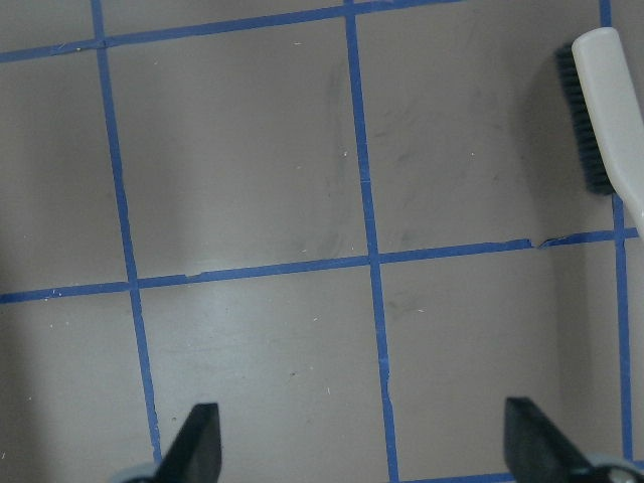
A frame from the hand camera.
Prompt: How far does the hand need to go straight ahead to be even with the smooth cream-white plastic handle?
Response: approx. 25 cm

